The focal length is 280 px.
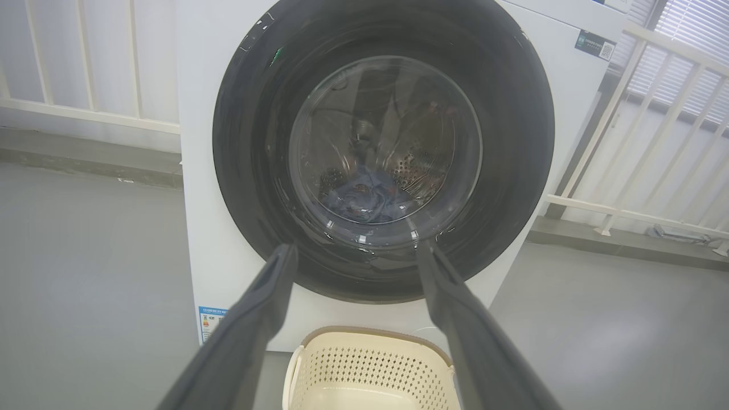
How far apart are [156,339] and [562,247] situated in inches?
70.85

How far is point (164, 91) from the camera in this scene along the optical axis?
1071 mm

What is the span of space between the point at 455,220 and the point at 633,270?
5.252ft

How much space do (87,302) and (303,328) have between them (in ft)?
1.741

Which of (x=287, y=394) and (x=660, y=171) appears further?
(x=660, y=171)

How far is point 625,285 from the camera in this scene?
125.4 cm

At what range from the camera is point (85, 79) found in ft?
3.316

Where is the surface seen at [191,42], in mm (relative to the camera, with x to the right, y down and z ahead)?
(-215, -219, 334)

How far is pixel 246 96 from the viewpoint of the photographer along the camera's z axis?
1.111 ft

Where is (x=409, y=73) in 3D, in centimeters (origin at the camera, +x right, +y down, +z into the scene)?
(6.1, -19.6, 37.1)

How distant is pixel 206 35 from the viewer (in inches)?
13.06

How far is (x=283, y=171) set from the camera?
42.2 centimetres

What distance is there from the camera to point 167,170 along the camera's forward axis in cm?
113.9

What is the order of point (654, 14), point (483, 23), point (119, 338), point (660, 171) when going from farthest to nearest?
point (660, 171) → point (654, 14) → point (119, 338) → point (483, 23)

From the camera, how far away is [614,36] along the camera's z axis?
0.371 m

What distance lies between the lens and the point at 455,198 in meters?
0.475

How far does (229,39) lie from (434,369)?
637 mm

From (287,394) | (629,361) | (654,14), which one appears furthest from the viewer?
(654,14)

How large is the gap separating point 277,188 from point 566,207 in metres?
1.701

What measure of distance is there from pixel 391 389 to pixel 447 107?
561mm

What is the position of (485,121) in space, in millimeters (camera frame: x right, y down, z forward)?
(171, -137, 390)

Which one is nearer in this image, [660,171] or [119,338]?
[119,338]

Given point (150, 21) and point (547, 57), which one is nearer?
point (547, 57)
